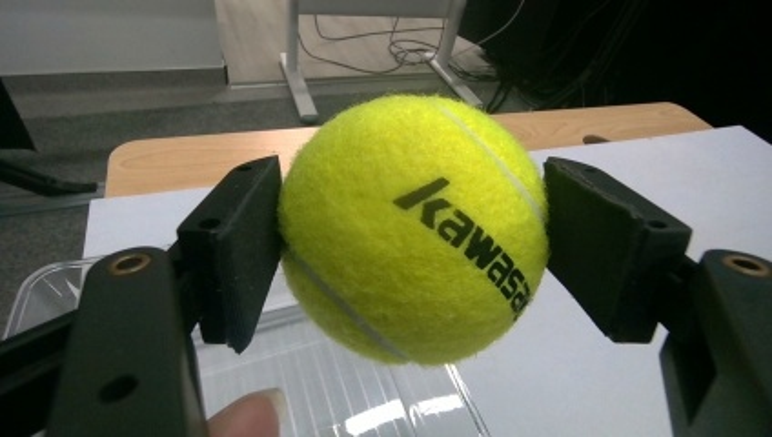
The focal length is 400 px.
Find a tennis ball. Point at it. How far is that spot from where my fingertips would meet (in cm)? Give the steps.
Where the fingertips would meet: at (403, 201), depth: about 10.8 cm
Tennis ball: at (414, 199), depth: about 6.7 cm
Forward = object depth - fingertip depth = 6.7 - 10.8 = -4.1 cm
Right of the fingertips: about 0.0 cm
Down from the fingertips: about 0.1 cm
Straight-line distance = sqrt(forward^2 + right^2 + down^2) = sqrt((-4.1)^2 + 0.0^2 + 0.1^2) = 4.1 cm
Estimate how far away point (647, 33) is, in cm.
136.4
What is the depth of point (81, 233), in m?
1.053
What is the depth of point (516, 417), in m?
0.227
